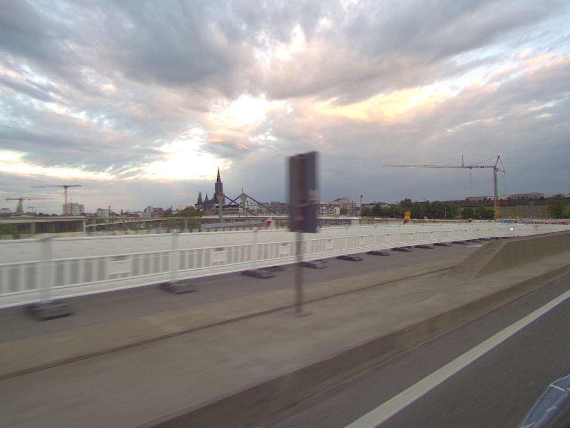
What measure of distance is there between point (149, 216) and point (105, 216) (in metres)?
1.80

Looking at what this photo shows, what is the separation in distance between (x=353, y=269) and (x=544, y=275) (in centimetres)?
404

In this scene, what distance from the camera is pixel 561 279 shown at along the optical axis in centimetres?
775

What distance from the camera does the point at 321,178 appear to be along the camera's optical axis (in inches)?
160

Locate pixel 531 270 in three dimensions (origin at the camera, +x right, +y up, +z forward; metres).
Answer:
(5.21, -1.14, 7.62)

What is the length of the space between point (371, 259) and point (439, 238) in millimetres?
8038

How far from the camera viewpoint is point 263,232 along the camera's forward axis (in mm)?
16172

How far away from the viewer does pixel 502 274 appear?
7113 millimetres

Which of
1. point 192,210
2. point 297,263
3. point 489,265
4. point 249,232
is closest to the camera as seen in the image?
point 489,265

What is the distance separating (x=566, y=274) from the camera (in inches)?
327

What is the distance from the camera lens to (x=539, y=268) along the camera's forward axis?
7.69m

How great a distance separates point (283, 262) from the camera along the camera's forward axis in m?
9.27

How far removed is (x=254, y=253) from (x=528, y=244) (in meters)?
6.77

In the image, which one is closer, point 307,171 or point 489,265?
point 307,171

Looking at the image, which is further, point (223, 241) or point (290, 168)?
point (223, 241)

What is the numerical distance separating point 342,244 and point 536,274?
5.38 metres

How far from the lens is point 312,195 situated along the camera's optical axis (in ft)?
13.8

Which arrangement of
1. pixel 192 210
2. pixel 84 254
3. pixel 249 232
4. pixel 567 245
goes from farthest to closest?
pixel 192 210
pixel 567 245
pixel 249 232
pixel 84 254

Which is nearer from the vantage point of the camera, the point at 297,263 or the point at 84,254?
the point at 84,254

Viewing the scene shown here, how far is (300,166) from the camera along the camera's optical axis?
168 inches

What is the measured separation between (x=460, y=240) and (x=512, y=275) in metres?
13.8

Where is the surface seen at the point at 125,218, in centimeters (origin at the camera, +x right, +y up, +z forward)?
(-660, -19, 1447)

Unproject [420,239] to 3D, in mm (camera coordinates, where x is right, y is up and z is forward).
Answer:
(6246, -1109, 16472)
